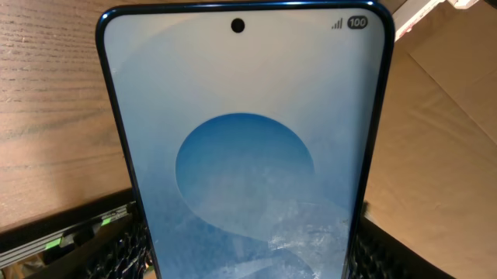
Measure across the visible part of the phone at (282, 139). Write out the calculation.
Physical span ≈ 7.4 cm
Edges: (121, 141), (374, 139)
Apparent span = √((374 - 121)² + (141 - 139)²) = 253 px
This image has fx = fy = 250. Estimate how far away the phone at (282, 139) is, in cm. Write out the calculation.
Distance = focal length × physical span / apparent span = 250 × 7.4 / 253 = 7.3 cm
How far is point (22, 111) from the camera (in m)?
0.152
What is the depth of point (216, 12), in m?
0.061
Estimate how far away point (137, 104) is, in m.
0.071
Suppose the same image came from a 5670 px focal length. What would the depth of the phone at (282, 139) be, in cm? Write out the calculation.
Distance = focal length × physical span / apparent span = 5670 × 7.4 / 253 = 165.8 cm
